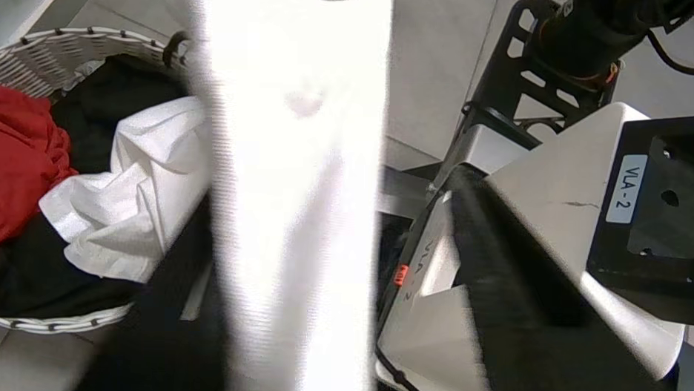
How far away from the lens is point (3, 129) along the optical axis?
0.510 m

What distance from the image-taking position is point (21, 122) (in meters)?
0.525

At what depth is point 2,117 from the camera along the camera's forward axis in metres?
0.518

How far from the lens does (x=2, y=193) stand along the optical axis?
50.5 cm
